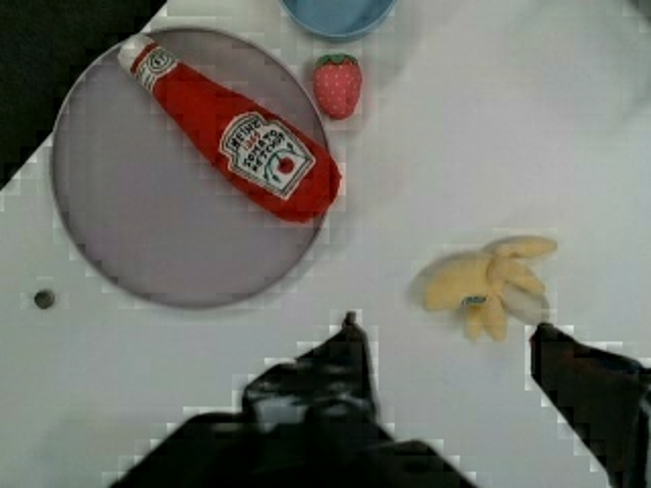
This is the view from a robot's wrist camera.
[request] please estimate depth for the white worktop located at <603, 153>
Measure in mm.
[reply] Its depth is about 582 millimeters.
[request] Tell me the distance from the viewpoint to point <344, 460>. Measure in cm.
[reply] Close to 9.0 centimeters.
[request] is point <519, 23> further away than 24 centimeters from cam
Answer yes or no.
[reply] yes
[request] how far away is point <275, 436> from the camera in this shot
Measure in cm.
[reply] It's 11.1 centimeters away.
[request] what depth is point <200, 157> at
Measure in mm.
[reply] It's roughly 567 millimeters from the lens.
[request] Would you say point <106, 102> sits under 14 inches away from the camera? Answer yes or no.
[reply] no
